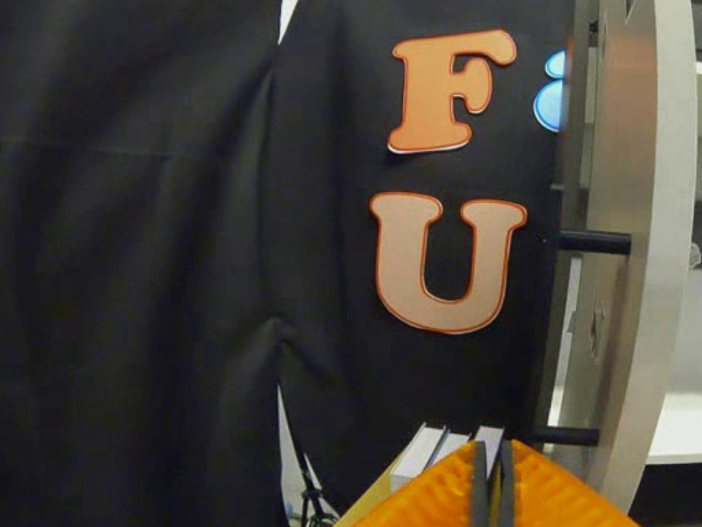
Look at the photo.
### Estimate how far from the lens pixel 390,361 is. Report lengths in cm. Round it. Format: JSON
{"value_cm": 60}

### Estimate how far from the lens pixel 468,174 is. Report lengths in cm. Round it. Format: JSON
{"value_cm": 53}

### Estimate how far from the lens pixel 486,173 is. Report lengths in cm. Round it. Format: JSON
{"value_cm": 52}

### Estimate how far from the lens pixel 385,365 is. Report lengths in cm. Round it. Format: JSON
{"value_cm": 61}

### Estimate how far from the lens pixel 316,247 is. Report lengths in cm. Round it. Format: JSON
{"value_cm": 64}

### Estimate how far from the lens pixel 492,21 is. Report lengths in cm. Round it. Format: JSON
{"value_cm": 49}

